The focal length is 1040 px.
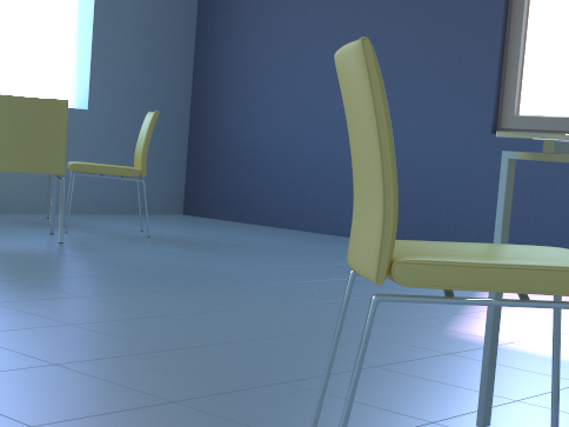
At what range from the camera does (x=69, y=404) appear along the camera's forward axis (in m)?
2.01

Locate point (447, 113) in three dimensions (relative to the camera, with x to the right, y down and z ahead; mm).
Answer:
(969, -597, 6356)

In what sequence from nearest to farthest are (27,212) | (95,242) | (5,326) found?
(5,326) < (95,242) < (27,212)

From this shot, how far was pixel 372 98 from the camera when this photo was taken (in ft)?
5.20

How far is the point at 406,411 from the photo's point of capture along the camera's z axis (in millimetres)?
2201

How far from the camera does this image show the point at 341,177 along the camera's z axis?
6.85m

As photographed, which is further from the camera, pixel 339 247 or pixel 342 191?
pixel 342 191

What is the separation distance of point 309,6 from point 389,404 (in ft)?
16.7

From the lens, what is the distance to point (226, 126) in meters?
7.51

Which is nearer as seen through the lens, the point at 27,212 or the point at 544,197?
the point at 544,197

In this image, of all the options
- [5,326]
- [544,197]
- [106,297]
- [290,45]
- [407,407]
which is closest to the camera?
[407,407]

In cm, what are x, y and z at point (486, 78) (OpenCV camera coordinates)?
(117, -78, 619)

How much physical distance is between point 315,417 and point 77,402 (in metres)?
0.47

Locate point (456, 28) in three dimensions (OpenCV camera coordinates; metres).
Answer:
(1.02, -1.09, 6.32)

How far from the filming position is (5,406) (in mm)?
1948

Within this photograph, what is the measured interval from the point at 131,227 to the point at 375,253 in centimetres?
479

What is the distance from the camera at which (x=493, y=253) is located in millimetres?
1787

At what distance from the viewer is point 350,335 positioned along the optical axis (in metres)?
3.07

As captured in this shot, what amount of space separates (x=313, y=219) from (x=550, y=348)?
3.92 metres

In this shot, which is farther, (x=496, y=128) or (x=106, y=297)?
(x=496, y=128)

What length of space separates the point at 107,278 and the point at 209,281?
0.40 m

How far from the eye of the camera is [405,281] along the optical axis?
1596mm

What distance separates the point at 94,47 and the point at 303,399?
518cm
